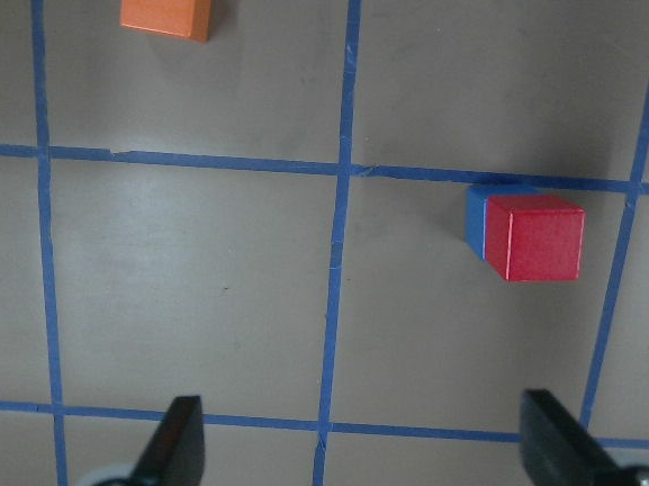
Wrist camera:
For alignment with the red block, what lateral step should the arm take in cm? Right: 12.6 centimetres
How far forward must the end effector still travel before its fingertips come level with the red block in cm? 18.2 centimetres
